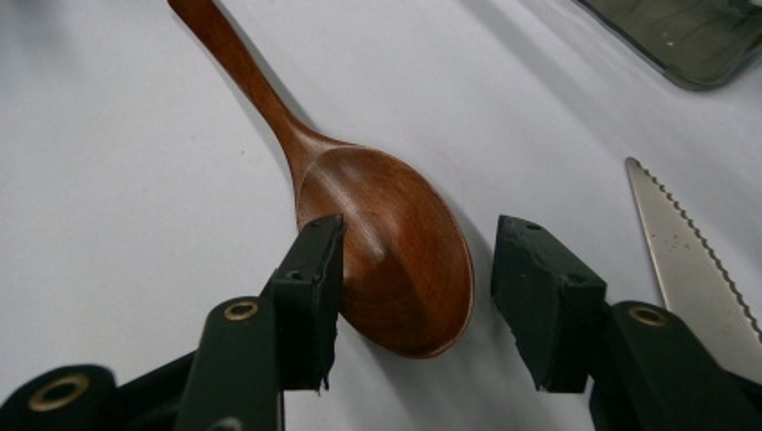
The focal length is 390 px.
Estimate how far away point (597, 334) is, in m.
0.066
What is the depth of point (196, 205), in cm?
13.2
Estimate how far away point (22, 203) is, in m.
0.145
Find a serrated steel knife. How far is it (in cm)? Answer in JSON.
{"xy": [687, 261], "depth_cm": 10.1}
